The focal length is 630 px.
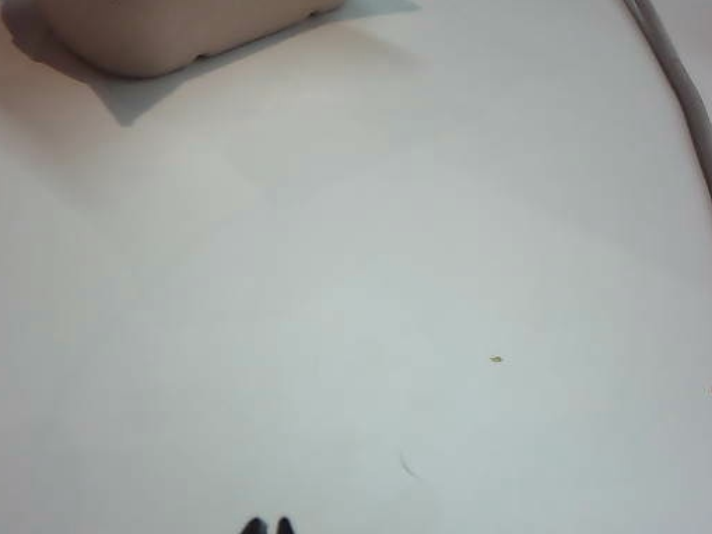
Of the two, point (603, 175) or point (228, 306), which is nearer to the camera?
point (228, 306)

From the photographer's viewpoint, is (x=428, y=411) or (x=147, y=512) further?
(x=428, y=411)

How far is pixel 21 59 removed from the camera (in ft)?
0.909

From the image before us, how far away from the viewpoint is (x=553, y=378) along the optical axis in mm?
202

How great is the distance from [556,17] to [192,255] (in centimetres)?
26.4

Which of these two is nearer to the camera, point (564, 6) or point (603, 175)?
point (603, 175)

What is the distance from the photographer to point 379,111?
0.939 ft

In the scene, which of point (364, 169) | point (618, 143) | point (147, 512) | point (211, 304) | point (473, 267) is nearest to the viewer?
point (147, 512)

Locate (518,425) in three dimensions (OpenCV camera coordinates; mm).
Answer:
(48, 47, 189)

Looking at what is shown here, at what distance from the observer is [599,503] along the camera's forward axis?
176 millimetres

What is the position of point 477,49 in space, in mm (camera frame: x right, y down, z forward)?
(62, -111, 333)

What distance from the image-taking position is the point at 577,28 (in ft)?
1.191

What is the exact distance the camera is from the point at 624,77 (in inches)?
13.14

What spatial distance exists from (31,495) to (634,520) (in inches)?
6.23

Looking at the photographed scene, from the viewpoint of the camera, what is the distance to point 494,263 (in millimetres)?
232

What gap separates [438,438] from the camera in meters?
0.183

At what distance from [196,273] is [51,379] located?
0.056 metres

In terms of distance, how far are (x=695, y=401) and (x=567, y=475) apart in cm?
5.5

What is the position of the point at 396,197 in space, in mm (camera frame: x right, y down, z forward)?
(16, -27, 249)

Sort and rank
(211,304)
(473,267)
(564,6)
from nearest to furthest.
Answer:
(211,304) → (473,267) → (564,6)

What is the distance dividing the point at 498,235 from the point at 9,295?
0.170m

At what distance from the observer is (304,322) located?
203 millimetres

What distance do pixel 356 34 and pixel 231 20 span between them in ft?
0.242
